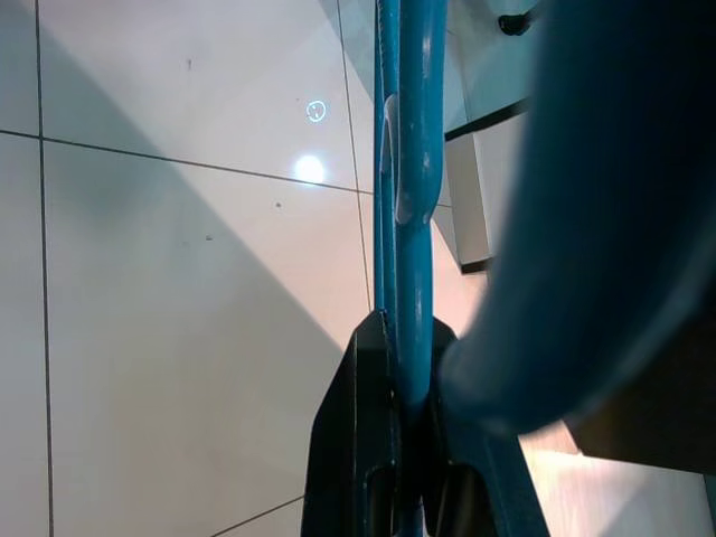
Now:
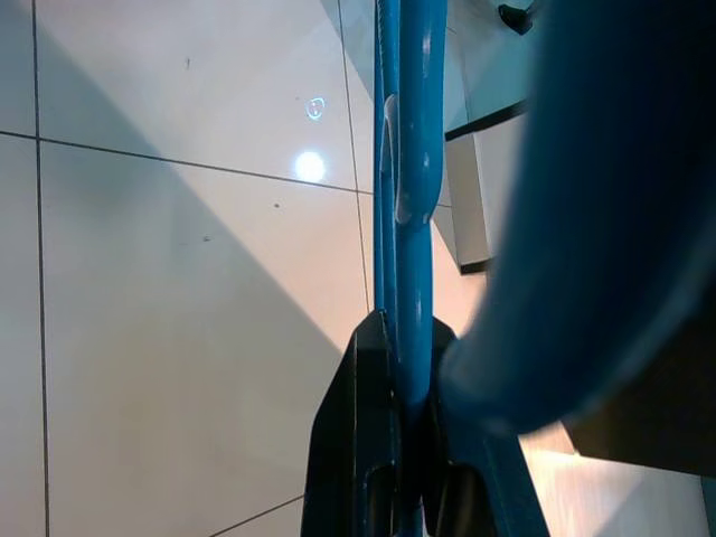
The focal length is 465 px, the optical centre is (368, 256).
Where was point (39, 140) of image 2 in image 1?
[42, 139]
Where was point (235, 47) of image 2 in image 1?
[236, 48]
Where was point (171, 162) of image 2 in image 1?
[173, 162]
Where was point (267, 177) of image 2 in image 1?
[269, 177]
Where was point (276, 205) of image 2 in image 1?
[278, 204]
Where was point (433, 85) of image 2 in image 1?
on the gripper
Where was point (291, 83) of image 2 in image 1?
[291, 84]
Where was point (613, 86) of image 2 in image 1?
on the gripper
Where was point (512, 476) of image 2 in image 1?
on the gripper
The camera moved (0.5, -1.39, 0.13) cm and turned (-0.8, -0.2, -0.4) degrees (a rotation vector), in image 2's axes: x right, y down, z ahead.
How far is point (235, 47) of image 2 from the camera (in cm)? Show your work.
Match in image 1: (236, 48)
Lens distortion: small
Without the rotation = (236, 48) rotated by (0.8, 0.2, 0.4) degrees = (238, 39)
Parallax in y = 39 − 47 = -8 px, too small to triangulate
Depth ≈ 82.4 cm
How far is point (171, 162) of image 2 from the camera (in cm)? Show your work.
Match in image 1: (173, 162)
Lens distortion: small
Without the rotation = (173, 162) rotated by (0.8, 0.2, 0.4) degrees = (175, 154)
Parallax in y = 154 − 162 = -8 px, too small to triangulate
Depth ≈ 73.4 cm
